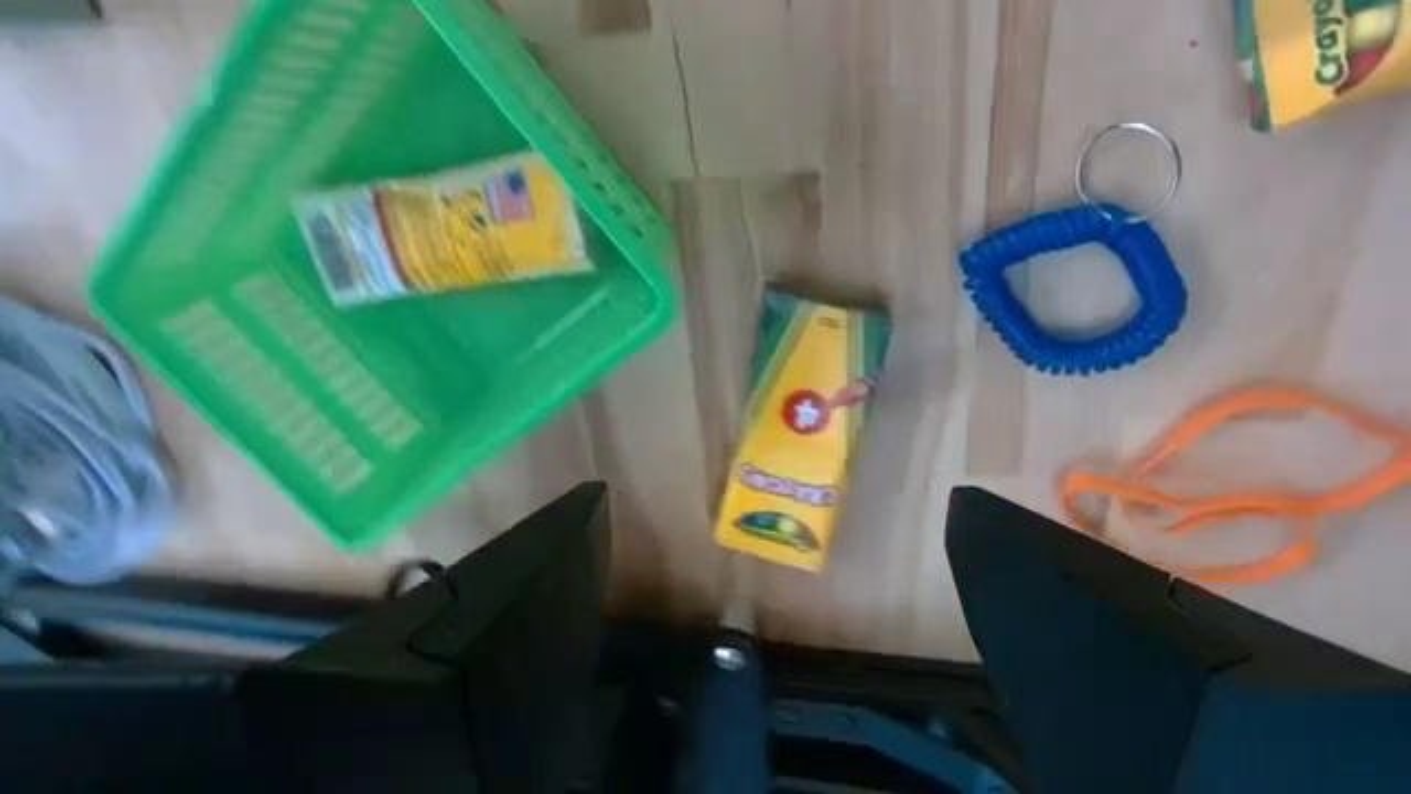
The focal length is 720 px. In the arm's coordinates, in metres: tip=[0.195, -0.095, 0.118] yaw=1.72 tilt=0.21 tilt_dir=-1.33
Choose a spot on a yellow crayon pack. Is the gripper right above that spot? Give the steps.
Yellow crayon pack: pixel (821, 351)
Going straight down, the gripper lands at: (822, 337)
Gap right in the image: about 0.000 m
Gap up in the image: about -0.004 m
Image right, in the arm's axes = (cos(yaw), sin(yaw)) = (cos(1.72), sin(1.72)) = (-0.149, 0.989)
Image up, in the arm's axes = (-sin(yaw), cos(yaw)) = (-0.989, -0.149)
Move = gap right * image right + gap up * image up = 0.000 * (-0.149, 0.989) + (-0.004) * (-0.989, -0.149) = (0.004, 0.001) m
Target = tip + move = (0.195, -0.095) + (0.004, 0.001) = (0.199, -0.094) m
Distance to move = sqrt(0.004^2 + 0.001^2) = 0.004 m
Lined up (within 0.02 m)? 0.004 < 0.02, so yes
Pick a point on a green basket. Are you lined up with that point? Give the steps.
Green basket: pixel (369, 89)
Going straight down, the gripper lands at: (822, 337)
Gap right in the image: about -0.133 m
Gap up in the image: about 0.069 m
Image right, in the arm's axes = (cos(yaw), sin(yaw)) = (cos(1.72), sin(1.72)) = (-0.149, 0.989)
Image up, in the arm's axes = (-sin(yaw), cos(yaw)) = (-0.989, -0.149)
Move = gap right * image right + gap up * image up = -0.133 * (-0.149, 0.989) + 0.069 * (-0.989, -0.149) = (-0.048, -0.142) m
Target = tip + move = (0.195, -0.095) + (-0.048, -0.142) = (0.147, -0.237) m
Distance to move = sqrt((-0.048)^2 + (-0.142)^2) = 0.150 m
Lined up (within 0.02 m)? 0.150 >= 0.02, so no
